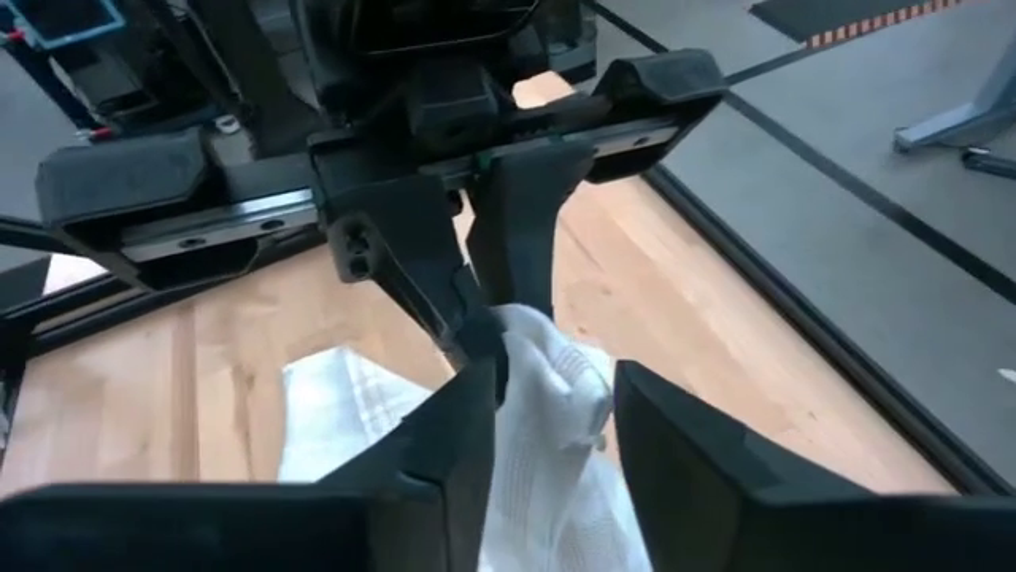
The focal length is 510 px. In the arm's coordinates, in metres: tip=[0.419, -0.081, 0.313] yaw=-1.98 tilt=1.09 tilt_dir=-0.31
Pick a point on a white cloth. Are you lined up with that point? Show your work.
White cloth: at (548, 423)
Where the gripper would land, going straight down: (566, 411)
Error right in the picture ~ -0.004 m
Error up in the picture ~ 0.000 m
Picture right, in the arm's axes = (cos(yaw), sin(yaw)) = (cos(-1.98), sin(-1.98)) = (-0.398, -0.917)
Picture up, in the arm's axes = (-sin(yaw), cos(yaw)) = (0.917, -0.398)
Move = error right * picture right + error up * picture up = -0.004 * (-0.398, -0.917) + 0.000 * (0.917, -0.398) = (0.002, 0.004) m
Target = tip + move = (0.419, -0.081) + (0.002, 0.004) = (0.421, -0.077) m
Distance to move = sqrt(0.002**2 + 0.004**2) = 0.004 m
Lined up (within 0.02 m)? 0.004 < 0.02, so yes
